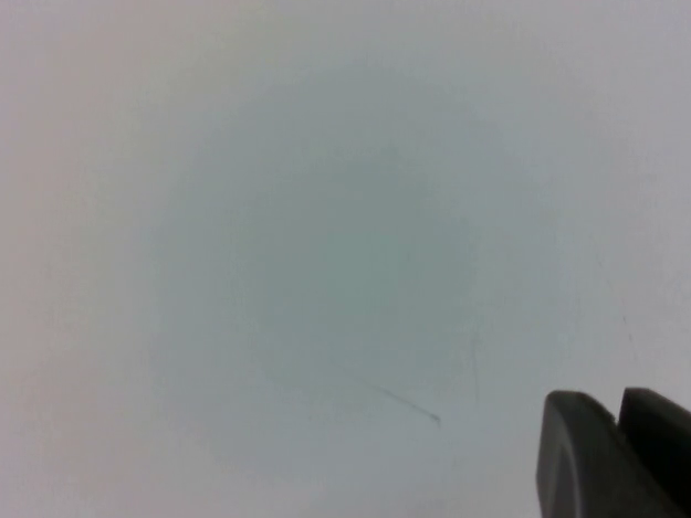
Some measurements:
- If you stretched a string from the spot at pixel (x=619, y=37) straight to the spot at pixel (x=666, y=125), how long would it be in inches?
- 2.2 inches
- How far is the spot at pixel (x=418, y=40) from where the picture was taken in inches?
- 14.7 inches
- Tell me the distance from the camera to the spot at pixel (x=21, y=477). Give it in inches.
- 14.8 inches
- how far apart the spot at pixel (x=611, y=498) and the spot at pixel (x=21, y=477)
Give it in inches.
- 14.9 inches
- I'd like the distance from the camera to the spot at pixel (x=611, y=498). Give it in inches.
- 3.1 inches
- If I'm looking through this camera, how far away is the spot at pixel (x=439, y=61) in inches?
- 14.7 inches
- For this image, determine the depth of the spot at pixel (x=619, y=37). Give it in inches.
- 14.8 inches
